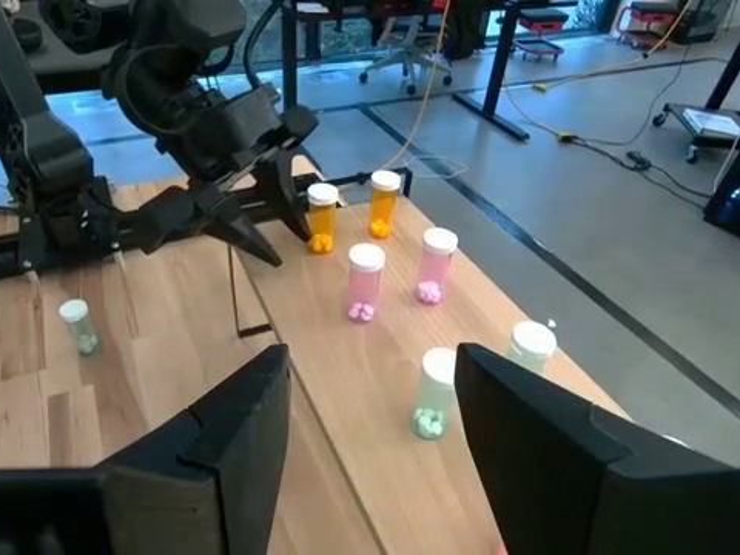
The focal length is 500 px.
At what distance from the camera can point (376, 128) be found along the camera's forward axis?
310.2 centimetres

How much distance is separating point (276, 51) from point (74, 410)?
143.06 inches

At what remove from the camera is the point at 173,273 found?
25.62 inches

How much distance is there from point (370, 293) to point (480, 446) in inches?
11.49

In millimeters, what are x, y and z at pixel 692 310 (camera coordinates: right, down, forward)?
(1233, 127, 1993)

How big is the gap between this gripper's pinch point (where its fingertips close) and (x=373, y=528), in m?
0.210

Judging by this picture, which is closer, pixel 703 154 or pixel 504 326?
pixel 504 326

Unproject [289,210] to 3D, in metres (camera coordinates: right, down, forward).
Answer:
(-0.077, -0.064, 0.471)

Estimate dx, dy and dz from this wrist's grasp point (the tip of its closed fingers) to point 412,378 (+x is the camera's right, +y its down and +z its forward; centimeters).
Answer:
(2.7, 5.5, 25.5)

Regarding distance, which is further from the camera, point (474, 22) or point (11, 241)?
point (474, 22)

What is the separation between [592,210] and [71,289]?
2436 mm

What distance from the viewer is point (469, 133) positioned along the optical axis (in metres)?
3.161

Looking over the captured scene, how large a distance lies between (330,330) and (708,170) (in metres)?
3.280

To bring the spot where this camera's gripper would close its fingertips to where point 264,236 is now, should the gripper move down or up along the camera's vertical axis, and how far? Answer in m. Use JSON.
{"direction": "up", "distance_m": 0.055}

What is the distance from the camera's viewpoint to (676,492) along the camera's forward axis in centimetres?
5.0

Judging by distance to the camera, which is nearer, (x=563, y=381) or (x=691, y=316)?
(x=563, y=381)

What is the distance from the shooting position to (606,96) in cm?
376.7

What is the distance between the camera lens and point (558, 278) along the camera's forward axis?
6.831ft

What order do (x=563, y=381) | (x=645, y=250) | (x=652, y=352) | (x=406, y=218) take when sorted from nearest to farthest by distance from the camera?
1. (x=563, y=381)
2. (x=406, y=218)
3. (x=652, y=352)
4. (x=645, y=250)

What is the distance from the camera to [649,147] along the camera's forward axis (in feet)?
10.321

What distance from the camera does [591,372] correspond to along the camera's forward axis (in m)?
1.709

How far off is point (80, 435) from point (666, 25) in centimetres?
574.5

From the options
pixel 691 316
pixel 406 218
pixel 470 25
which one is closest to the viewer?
pixel 406 218

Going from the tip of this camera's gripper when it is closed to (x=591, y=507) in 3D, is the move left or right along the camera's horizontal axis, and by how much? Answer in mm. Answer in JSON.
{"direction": "right", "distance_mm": 24}

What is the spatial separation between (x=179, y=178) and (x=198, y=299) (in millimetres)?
333

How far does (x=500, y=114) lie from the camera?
132.90 inches

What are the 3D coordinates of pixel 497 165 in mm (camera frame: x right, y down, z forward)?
(700, -621, 2827)
